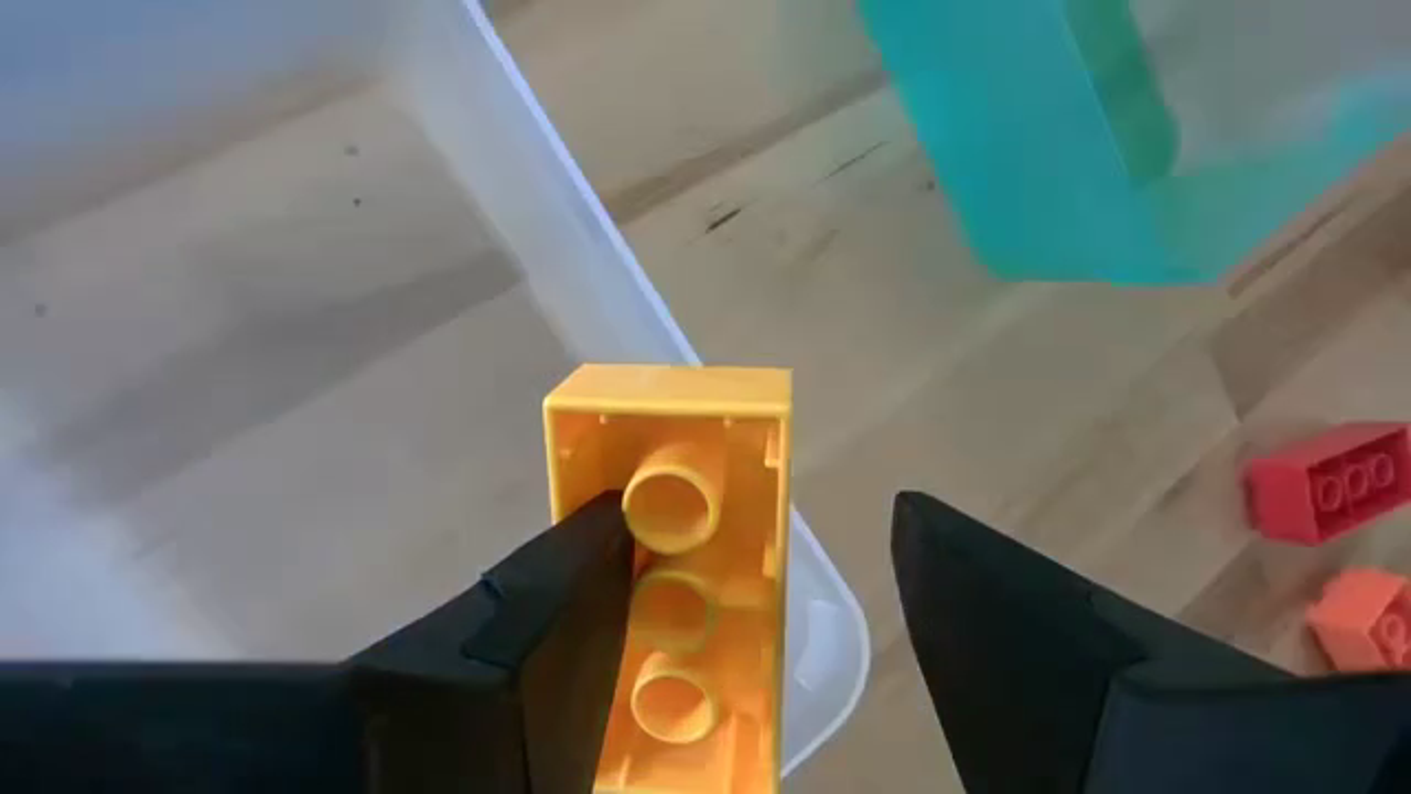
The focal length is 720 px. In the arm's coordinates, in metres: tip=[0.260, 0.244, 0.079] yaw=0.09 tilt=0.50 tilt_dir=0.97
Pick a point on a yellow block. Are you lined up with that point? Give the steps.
Yellow block: pixel (671, 576)
Spot straight below the gripper: (636, 481)
Offset right in the picture ~ -0.019 m (as if seen from straight overhead; perspective puts the point's pixel right of the landing spot)
Offset up in the picture ~ -0.004 m
Picture right, in the arm's axes = (cos(yaw), sin(yaw)) = (cos(0.09), sin(0.09)) = (0.996, 0.090)
Picture up, in the arm's axes = (-sin(yaw), cos(yaw)) = (-0.090, 0.996)
Move = offset right * picture right + offset up * picture up = -0.019 * (0.996, 0.090) + (-0.004) * (-0.090, 0.996) = (-0.019, -0.006) m
New position = tip + move = (0.260, 0.244) + (-0.019, -0.006) = (0.241, 0.238) m
Distance to move = sqrt((-0.019)**2 + (-0.006)**2) = 0.01992 m
Lined up (within 0.02 m)? 0.01992 < 0.02, so yes
